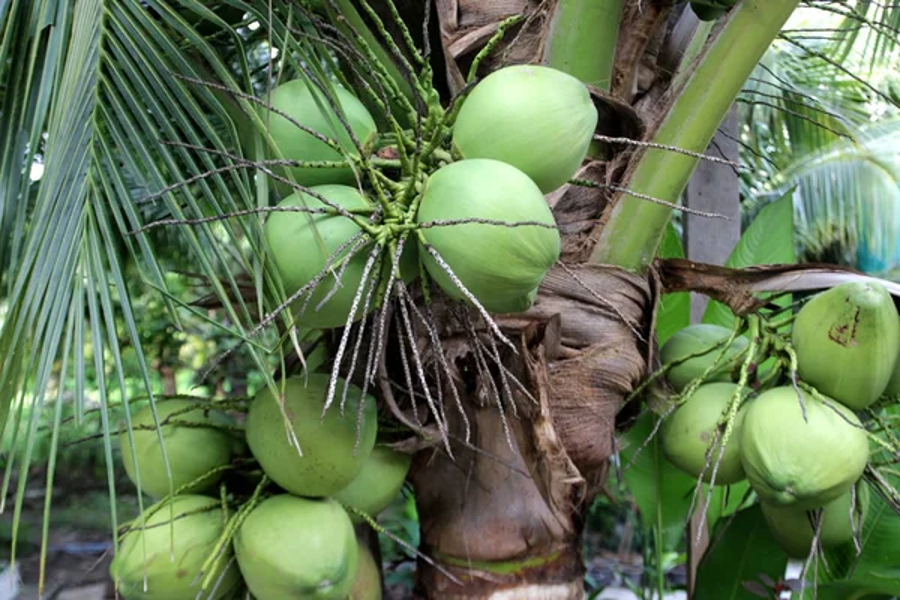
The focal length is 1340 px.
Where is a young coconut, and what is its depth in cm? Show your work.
Pixel: (488, 245)
Endpoints: (450, 164), (527, 308)
Size in the image = sqrt((527 - 450)^2 + (308 - 164)^2) = 163 px
True size ≈ 19.5 cm
Distance from the camera = focal length * true size / size in the image = 1340 * 19.5 / 163 = 160.3 cm
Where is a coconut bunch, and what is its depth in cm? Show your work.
Pixel: (422, 195)
Endpoints: (266, 237), (587, 147)
Size in the image = sqrt((587 - 266)^2 + (237 - 147)^2) = 333 px
True size ≈ 41.4 cm
Distance from the camera = focal length * true size / size in the image = 1340 * 41.4 / 333 = 166.6 cm
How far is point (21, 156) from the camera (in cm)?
178.0
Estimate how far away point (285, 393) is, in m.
1.90
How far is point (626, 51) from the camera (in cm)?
214.6
